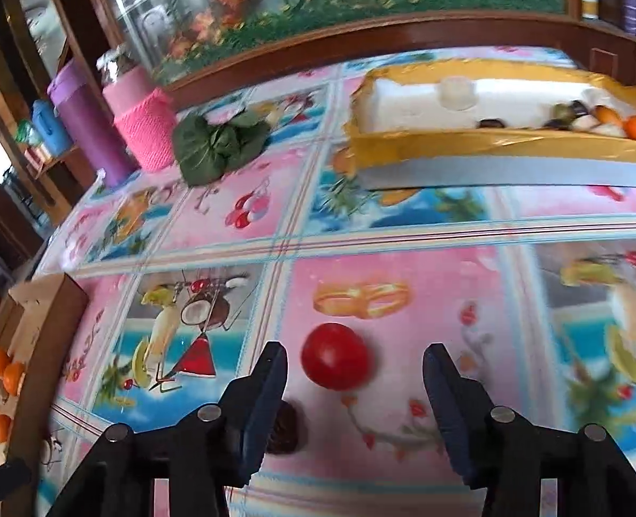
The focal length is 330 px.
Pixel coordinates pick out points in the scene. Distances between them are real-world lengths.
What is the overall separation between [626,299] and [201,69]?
1444 millimetres

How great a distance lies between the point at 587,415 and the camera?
0.095 meters

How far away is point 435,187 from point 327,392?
156 mm

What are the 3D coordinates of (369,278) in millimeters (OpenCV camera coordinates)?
(29, 11, 184)

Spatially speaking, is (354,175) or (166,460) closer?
(166,460)

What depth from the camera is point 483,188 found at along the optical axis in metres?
0.205

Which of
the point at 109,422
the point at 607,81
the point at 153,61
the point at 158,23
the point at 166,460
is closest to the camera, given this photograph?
the point at 166,460

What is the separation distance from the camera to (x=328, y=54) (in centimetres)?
100.2

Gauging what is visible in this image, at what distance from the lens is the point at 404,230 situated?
0.657 ft

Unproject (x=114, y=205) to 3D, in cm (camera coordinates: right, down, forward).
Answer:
(-28.9, -7.5, 39.7)

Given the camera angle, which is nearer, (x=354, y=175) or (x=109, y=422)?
(x=109, y=422)

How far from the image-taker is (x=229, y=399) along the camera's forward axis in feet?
0.283

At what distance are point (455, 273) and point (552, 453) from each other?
12.2 centimetres

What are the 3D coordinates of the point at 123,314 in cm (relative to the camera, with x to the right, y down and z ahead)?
(-16.1, 4.4, 23.4)

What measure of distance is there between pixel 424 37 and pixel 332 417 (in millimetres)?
1164

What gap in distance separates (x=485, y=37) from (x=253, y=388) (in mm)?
1226

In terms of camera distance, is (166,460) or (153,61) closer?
(166,460)

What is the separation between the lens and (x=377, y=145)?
198mm

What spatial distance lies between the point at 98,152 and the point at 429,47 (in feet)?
3.409

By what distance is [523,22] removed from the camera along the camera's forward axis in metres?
0.737

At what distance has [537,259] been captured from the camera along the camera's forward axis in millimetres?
155

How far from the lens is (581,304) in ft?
0.423

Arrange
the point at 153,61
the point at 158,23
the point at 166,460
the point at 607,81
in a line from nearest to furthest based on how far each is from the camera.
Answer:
the point at 166,460, the point at 607,81, the point at 158,23, the point at 153,61
